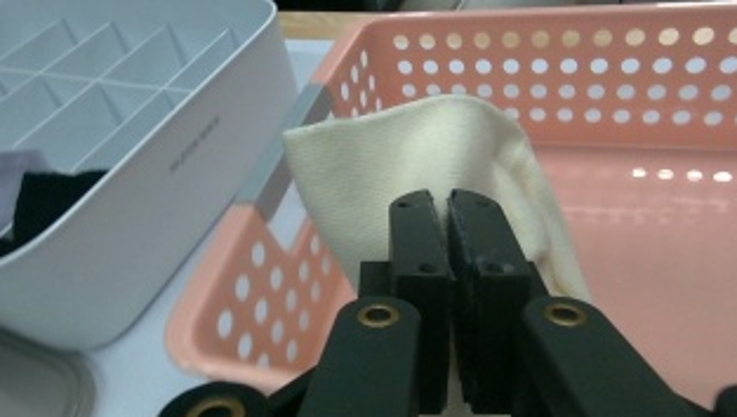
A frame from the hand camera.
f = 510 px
Camera-to-surface at (142, 78) range? No need to be exact.

About 40 cm.

Camera-to-grey divided organiser at (184, 149) range? No need to be exact.

About 28 cm.

Camera-to-pink basket at (728, 267) range? No need to be exact.

About 22 cm.

Camera-to-surface at (620, 20) range? No need to be exact.

About 24 cm.

Camera-to-surface at (582, 137) range? No need to be exact.

About 29 cm.

Camera-to-cream cloth at (436, 161) range? No need to be exact.

About 11 cm.

For this image, determine the depth of the surface at (658, 257). No need to be exact.

About 23 cm.

